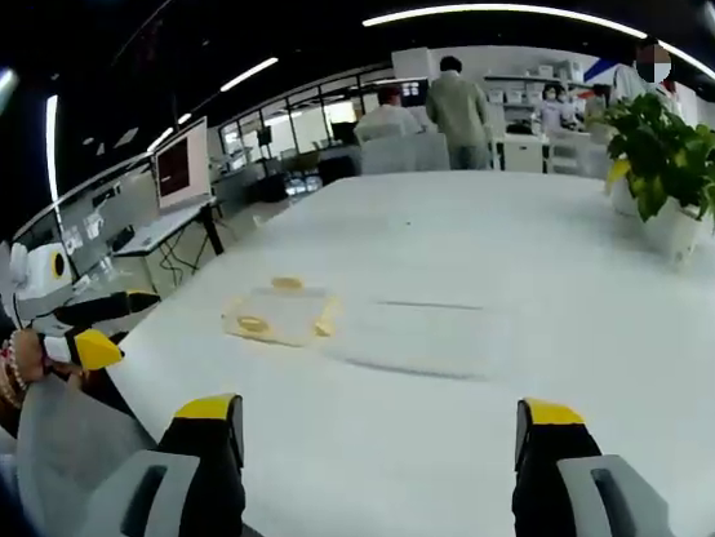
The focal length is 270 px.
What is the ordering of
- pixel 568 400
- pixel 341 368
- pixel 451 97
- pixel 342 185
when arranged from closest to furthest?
pixel 568 400 < pixel 341 368 < pixel 342 185 < pixel 451 97

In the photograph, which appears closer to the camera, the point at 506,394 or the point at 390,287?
the point at 506,394

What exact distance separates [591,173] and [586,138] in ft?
1.274

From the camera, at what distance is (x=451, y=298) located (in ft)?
1.132

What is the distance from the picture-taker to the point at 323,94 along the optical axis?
4.938 m

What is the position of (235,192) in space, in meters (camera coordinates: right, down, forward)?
(-2.356, -1.468, 4.770)

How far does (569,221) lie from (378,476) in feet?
2.026

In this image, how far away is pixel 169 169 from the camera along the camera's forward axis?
708 mm

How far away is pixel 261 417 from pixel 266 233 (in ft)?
1.999

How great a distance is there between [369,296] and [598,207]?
0.690 m

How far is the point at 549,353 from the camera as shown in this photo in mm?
227

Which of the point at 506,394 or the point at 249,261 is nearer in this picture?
the point at 506,394

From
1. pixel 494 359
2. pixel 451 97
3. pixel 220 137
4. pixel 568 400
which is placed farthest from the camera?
pixel 220 137

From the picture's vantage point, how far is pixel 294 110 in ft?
16.790

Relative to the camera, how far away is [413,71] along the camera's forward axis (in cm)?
465.3

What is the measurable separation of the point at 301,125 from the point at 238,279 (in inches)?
224.61

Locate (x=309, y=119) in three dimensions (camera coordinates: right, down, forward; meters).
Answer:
(-1.062, -3.173, 5.146)

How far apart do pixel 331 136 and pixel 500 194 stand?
5.051 meters

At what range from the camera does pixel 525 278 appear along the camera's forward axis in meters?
0.344

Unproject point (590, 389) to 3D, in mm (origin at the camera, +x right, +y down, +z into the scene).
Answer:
(223, 114, 172)

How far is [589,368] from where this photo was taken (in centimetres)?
19.1

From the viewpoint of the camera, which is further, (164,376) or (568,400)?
(164,376)

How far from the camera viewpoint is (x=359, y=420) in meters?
0.221
